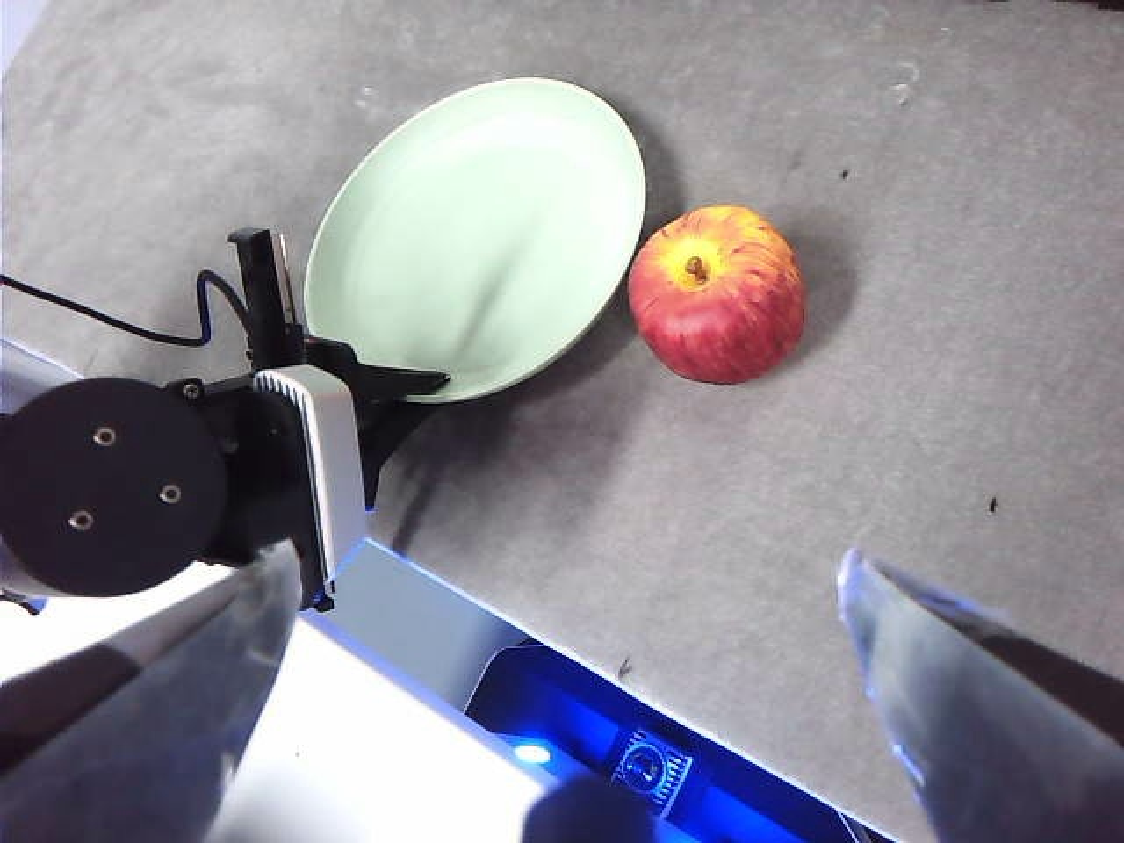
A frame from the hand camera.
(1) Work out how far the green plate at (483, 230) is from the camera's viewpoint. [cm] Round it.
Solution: About 45 cm
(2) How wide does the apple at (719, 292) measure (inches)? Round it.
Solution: About 3 in
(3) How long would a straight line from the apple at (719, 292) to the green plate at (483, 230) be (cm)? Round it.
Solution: About 19 cm
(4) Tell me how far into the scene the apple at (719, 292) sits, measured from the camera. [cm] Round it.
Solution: About 31 cm
